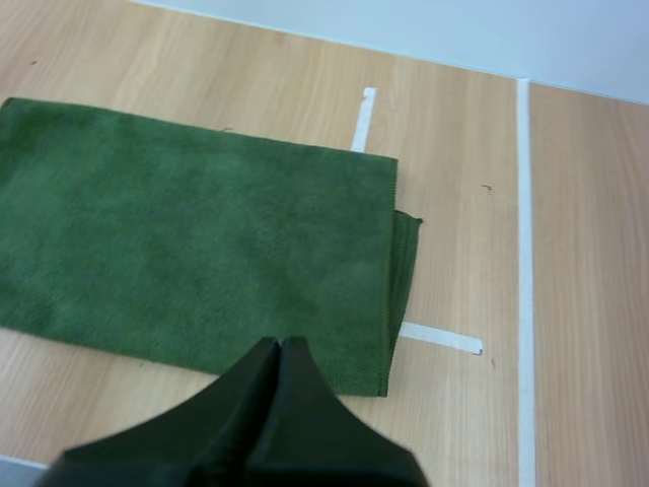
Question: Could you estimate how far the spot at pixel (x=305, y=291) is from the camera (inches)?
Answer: about 11.9 in

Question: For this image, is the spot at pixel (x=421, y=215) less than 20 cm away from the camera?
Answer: no

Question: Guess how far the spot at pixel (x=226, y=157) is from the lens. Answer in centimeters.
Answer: about 34.9 cm

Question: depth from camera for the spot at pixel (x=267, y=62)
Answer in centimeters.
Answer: about 41.7 cm

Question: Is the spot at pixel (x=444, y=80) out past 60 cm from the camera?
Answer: no

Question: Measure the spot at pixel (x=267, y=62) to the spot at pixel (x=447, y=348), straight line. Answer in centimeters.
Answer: about 33.7 cm

